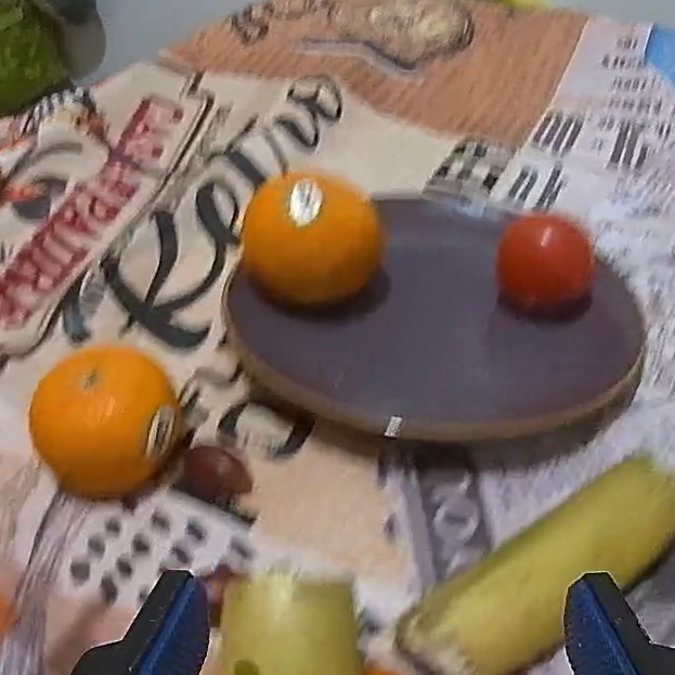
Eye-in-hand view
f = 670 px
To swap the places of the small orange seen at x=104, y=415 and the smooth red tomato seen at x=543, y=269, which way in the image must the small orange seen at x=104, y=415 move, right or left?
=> right
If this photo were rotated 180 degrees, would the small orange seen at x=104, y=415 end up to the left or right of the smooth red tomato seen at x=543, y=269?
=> right
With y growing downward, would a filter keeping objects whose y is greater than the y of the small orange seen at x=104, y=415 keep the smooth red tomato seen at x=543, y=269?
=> no
